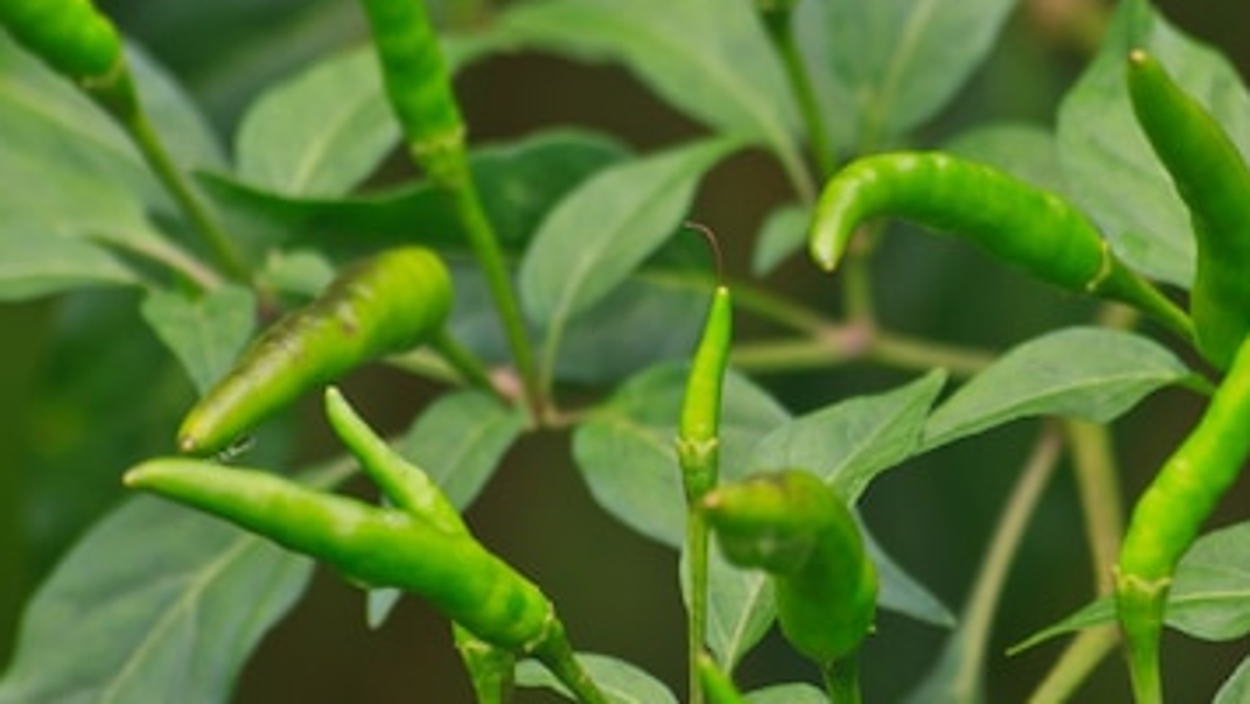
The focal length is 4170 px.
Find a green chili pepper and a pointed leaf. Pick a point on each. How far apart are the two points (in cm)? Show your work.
Green chili pepper: pixel (365, 544), depth: about 34.3 cm
Pointed leaf: pixel (110, 688), depth: about 46.2 cm
Offset across the image: about 4.6 cm
Depth offset = 46.2 - 34.3 = 11.9 cm
Distance = sqrt(offset across the image^2 + depth offset^2) = sqrt(4.6^2 + 11.9^2) = 12.8 cm
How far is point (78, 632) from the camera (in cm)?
46.5
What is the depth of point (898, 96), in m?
0.501
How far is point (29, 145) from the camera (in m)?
0.506
